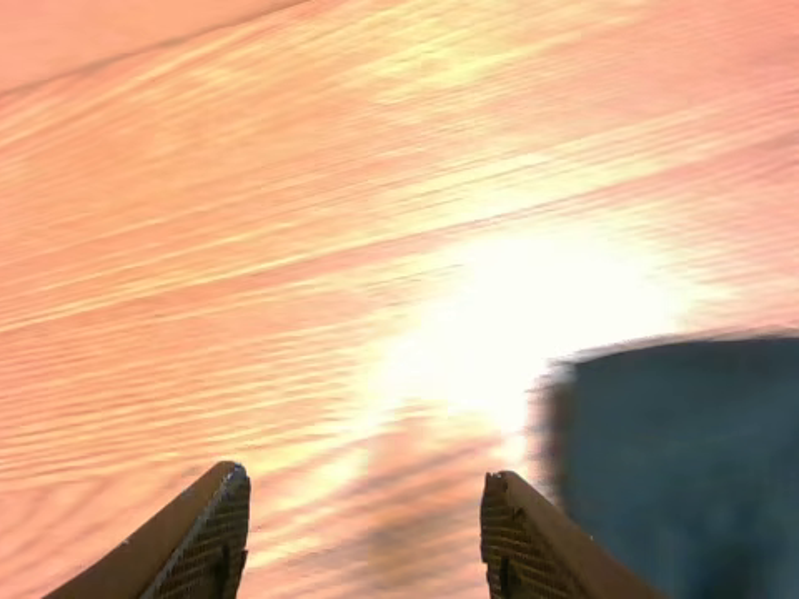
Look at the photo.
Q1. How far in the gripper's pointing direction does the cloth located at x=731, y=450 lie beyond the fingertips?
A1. 9.6 centimetres.

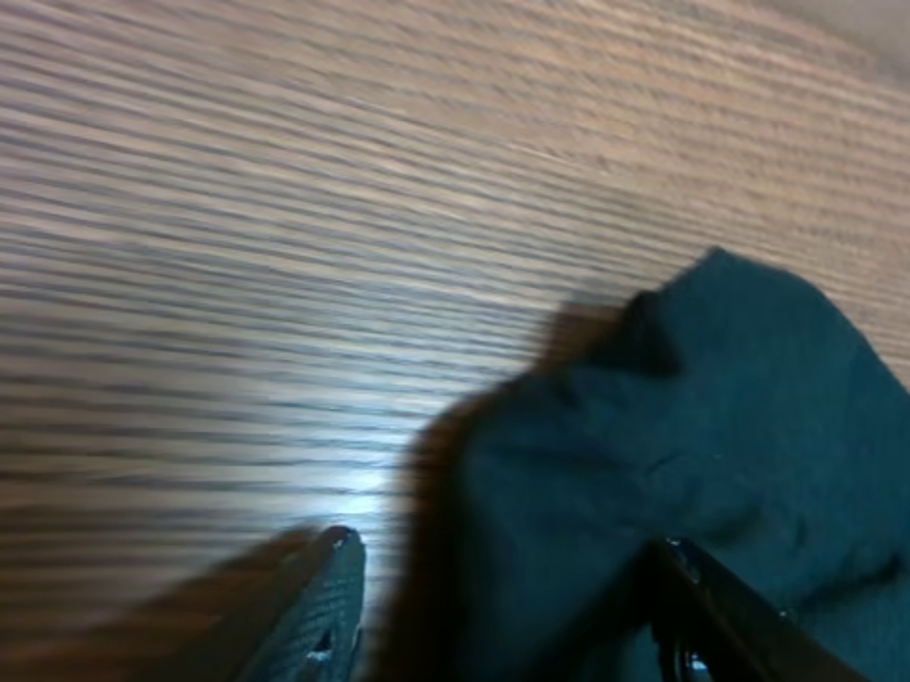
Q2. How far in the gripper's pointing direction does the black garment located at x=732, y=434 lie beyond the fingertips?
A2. 4.2 centimetres.

